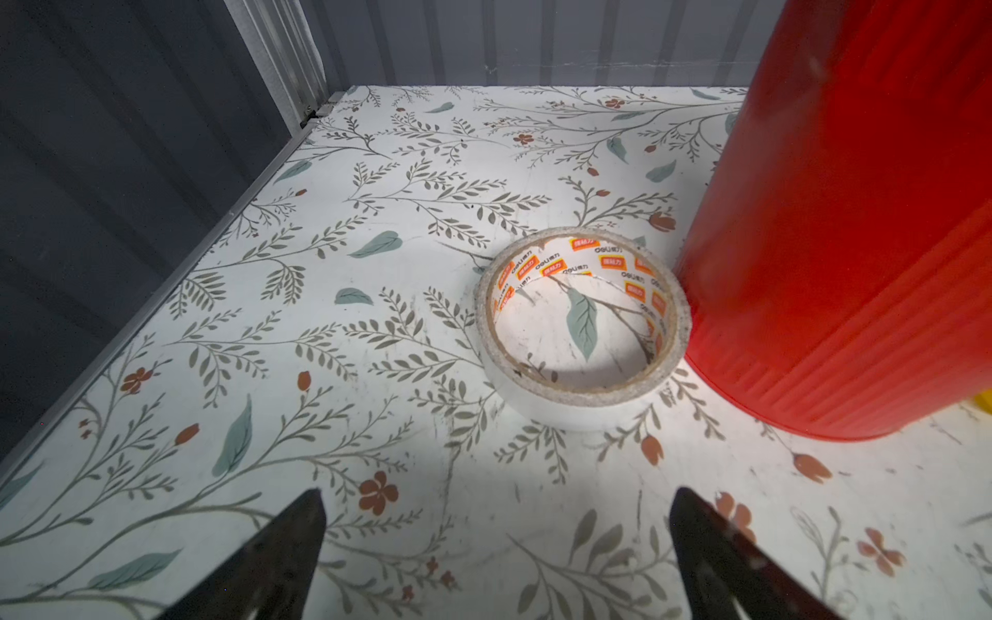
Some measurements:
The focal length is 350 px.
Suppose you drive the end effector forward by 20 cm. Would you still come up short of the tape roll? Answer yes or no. No.
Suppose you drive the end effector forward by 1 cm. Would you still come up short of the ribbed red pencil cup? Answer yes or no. Yes.
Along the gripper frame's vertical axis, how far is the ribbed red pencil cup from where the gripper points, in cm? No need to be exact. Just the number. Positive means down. -5
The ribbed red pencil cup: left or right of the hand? right
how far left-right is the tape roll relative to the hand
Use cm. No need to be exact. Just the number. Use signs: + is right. 5
